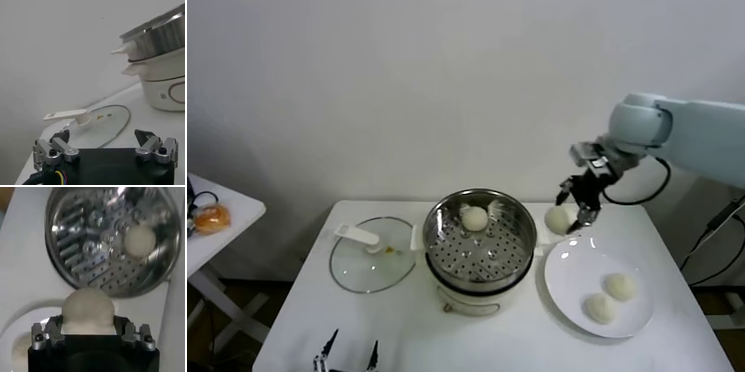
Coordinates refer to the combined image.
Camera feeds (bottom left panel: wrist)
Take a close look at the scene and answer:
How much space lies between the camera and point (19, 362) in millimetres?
413

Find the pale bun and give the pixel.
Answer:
(88, 308)

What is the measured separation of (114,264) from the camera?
41.4 centimetres

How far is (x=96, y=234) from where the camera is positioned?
1.340ft

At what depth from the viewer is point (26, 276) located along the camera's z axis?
492mm

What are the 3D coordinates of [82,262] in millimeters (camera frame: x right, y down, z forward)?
(-25, -39, 392)

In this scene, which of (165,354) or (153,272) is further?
(165,354)

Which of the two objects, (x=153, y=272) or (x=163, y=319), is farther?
(x=163, y=319)

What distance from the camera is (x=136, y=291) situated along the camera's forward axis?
35.8 centimetres

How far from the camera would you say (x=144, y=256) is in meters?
0.418

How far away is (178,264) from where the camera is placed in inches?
24.73

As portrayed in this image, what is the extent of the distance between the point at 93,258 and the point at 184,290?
1.193ft

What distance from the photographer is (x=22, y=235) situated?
19.88 inches

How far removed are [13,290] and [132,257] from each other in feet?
1.143

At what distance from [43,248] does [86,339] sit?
0.418m

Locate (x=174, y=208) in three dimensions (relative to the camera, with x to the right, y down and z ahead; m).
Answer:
(0.182, -0.157, 0.384)

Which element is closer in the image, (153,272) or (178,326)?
(153,272)

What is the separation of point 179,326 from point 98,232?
0.395m
